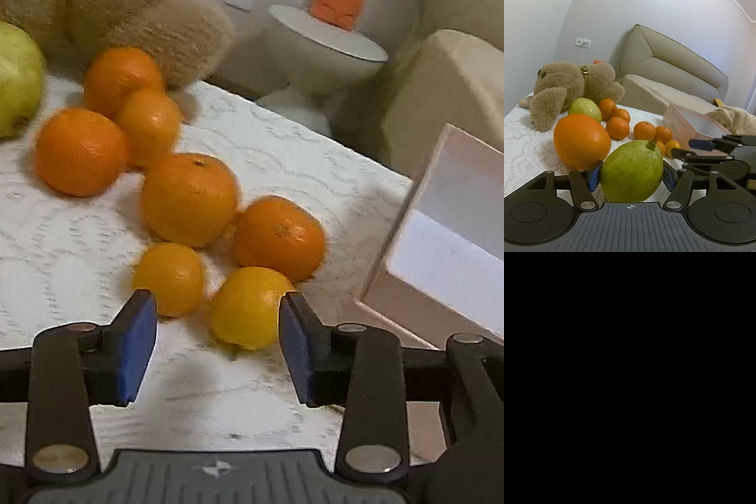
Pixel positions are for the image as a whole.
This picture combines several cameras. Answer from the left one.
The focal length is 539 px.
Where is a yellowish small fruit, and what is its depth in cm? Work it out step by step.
Location: (250, 307)
Endpoints: (234, 348), (261, 268)
Apparent size = √((261 - 234)² + (348 - 268)²) = 84 px
Actual size ≈ 3.4 cm
Distance = focal length · actual size / apparent size = 539 · 3.4 / 84 = 21.8 cm
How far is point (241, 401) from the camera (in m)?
0.19
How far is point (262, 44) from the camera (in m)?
1.82
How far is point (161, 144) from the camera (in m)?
0.29
